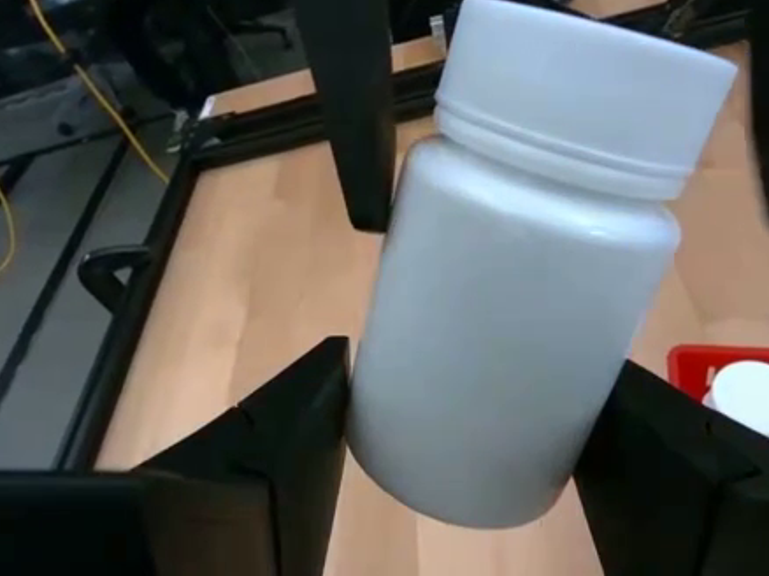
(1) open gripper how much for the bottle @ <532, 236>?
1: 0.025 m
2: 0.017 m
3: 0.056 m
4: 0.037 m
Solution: 4: 0.037 m
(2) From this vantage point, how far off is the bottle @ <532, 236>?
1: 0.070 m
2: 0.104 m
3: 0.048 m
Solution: 1: 0.070 m
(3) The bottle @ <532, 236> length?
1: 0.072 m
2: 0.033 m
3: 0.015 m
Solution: 1: 0.072 m
